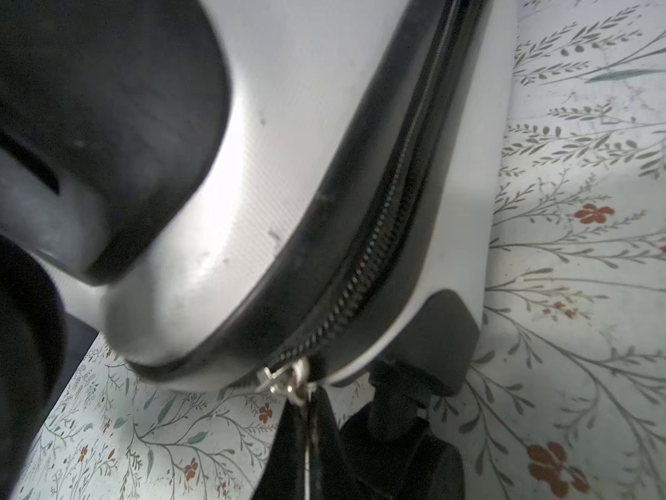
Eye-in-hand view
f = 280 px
Distance of the point at (400,102) from camera < 36 millimetres? Write 1 for yes and 0 for no.
0
Which would the camera see as farther away: the point at (590,271) or the point at (248,436)?
the point at (248,436)
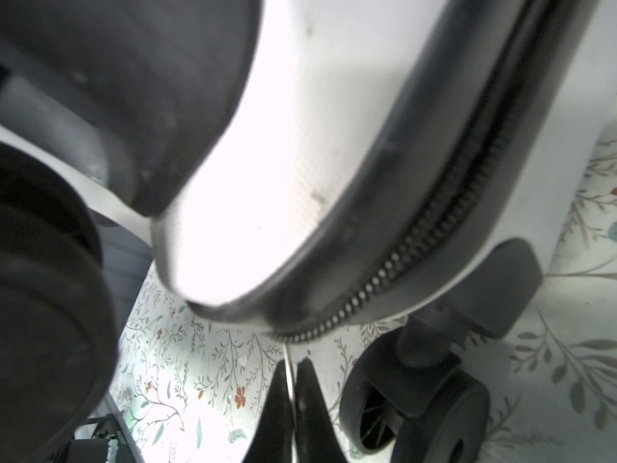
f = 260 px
Distance of the point at (236,136) from camera < 18 millimetres? Write 1 for yes and 0 for no.
0
Which would the camera see as farther away: the point at (376,71) or the point at (209,337)?
the point at (209,337)
